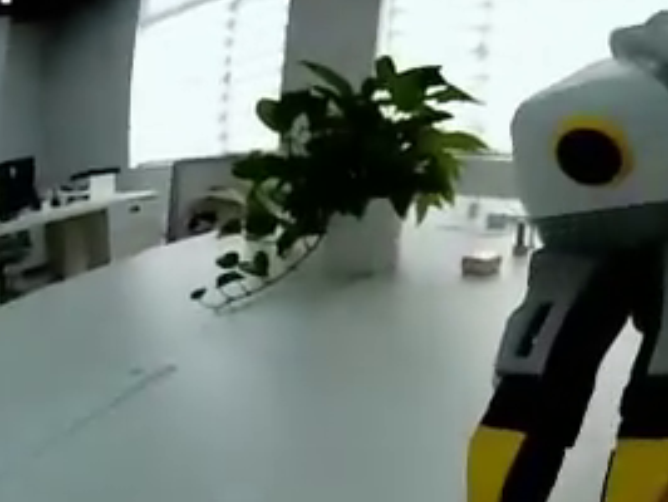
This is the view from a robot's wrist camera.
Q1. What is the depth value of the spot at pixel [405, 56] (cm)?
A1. 268.3

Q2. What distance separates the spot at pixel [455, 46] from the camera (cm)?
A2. 251.5

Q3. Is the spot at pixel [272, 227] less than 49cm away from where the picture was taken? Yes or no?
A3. No

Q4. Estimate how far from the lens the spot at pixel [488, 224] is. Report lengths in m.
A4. 1.325

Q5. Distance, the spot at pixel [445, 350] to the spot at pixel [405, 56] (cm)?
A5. 241.8

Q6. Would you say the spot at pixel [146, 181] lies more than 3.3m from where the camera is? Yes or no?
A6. Yes

